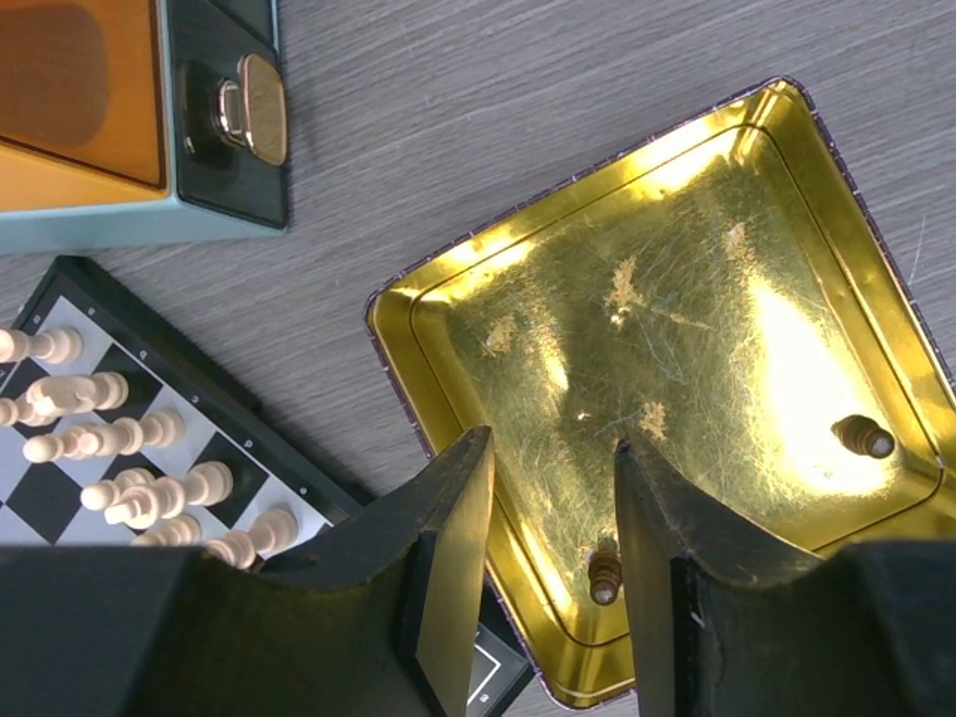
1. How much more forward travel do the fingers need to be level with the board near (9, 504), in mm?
About 59 mm.
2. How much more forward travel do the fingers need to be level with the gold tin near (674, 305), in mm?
About 107 mm.
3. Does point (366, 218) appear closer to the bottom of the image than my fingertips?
No.
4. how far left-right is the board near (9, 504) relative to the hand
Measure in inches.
9.9 in to the left.
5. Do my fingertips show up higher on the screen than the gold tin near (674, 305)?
No.
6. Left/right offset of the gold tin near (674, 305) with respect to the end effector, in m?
0.049 m to the right.
